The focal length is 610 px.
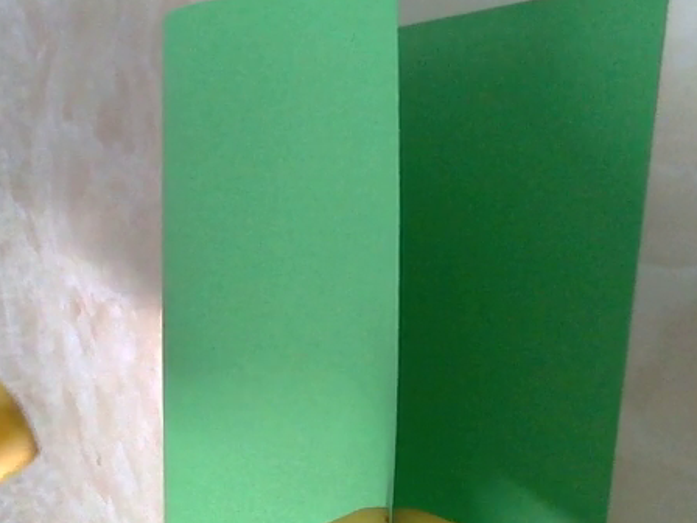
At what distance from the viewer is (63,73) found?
254mm

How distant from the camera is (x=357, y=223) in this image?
0.11 meters

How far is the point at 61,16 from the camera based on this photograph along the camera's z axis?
0.25 meters

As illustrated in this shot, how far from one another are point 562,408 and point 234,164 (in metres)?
0.09

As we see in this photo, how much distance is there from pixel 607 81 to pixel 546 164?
0.56 inches

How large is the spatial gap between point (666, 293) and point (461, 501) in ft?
0.18

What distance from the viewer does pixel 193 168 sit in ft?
0.49

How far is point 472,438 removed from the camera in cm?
10.7

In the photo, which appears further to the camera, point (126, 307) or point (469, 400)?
point (126, 307)

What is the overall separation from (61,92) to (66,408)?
0.474ft

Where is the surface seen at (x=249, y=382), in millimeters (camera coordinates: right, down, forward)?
(-22, 27, 137)

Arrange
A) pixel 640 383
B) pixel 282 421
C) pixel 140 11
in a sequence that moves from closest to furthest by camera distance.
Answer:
pixel 640 383 < pixel 282 421 < pixel 140 11

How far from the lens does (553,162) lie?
9.3 centimetres

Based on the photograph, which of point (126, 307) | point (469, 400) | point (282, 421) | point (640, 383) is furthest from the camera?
point (126, 307)

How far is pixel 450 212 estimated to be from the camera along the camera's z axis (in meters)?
0.11

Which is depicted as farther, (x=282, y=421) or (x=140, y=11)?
(x=140, y=11)

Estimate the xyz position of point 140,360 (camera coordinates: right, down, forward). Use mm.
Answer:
(-74, 36, 221)

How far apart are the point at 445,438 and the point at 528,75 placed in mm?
65

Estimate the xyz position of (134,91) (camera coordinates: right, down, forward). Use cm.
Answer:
(-6.9, -5.4, 20.5)

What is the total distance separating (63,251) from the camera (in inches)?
10.86

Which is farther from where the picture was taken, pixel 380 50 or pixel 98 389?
pixel 98 389

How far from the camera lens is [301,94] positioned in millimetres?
120
